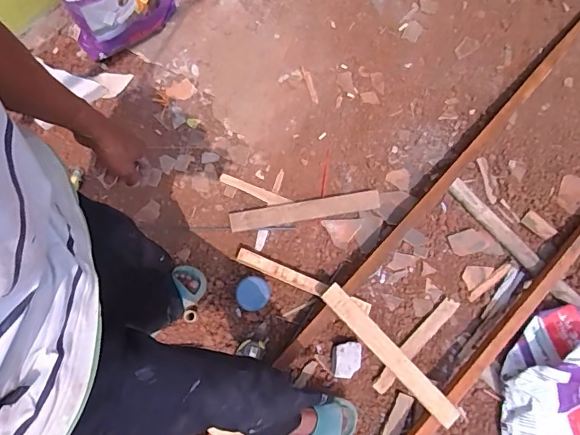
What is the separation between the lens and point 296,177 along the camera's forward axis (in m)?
1.464

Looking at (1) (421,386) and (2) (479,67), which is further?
(2) (479,67)

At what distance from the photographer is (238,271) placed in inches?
54.36

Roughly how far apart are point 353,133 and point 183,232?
63.9 centimetres

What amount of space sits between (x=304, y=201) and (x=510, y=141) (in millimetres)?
704

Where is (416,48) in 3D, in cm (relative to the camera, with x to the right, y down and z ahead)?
(43.4, -58.0, 156.7)

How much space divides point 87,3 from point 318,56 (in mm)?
735

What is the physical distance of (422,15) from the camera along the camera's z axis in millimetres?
1590

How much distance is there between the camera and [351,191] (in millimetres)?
1439

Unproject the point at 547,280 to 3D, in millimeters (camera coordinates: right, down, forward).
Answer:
(767, 187, 1370)

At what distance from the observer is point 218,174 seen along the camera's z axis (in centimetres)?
145.7

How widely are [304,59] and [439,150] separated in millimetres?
553

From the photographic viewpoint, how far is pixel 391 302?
1.398 metres

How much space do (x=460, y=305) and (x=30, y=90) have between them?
50.66 inches

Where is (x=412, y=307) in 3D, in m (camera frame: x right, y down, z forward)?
(0.373, 0.272, 1.386)

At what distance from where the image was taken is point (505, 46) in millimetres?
1570

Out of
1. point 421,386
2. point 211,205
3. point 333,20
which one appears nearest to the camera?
point 421,386

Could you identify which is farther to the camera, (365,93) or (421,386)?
(365,93)

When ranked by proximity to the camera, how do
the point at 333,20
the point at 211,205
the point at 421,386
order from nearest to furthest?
the point at 421,386 < the point at 211,205 < the point at 333,20

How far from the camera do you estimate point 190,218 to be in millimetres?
1423

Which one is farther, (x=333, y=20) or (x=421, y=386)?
(x=333, y=20)

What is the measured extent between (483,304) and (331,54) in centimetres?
95.4

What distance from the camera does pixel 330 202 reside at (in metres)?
1.417
